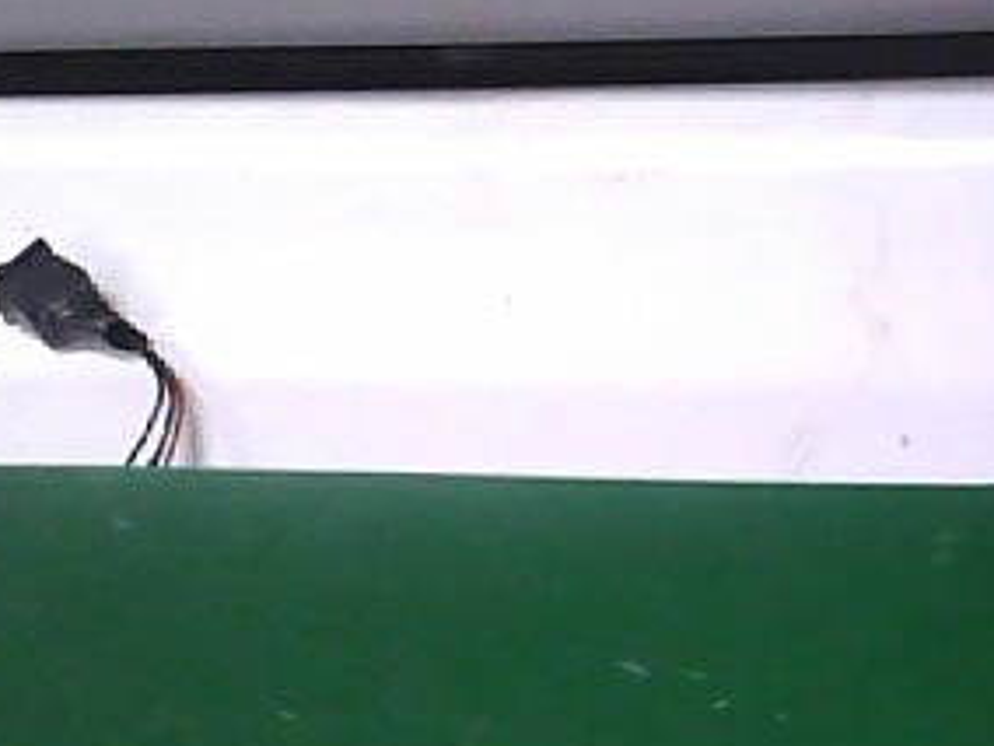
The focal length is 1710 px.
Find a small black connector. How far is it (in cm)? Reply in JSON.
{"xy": [43, 295], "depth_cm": 42.7}
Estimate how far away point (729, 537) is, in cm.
30.4
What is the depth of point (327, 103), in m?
0.466
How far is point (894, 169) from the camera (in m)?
0.436
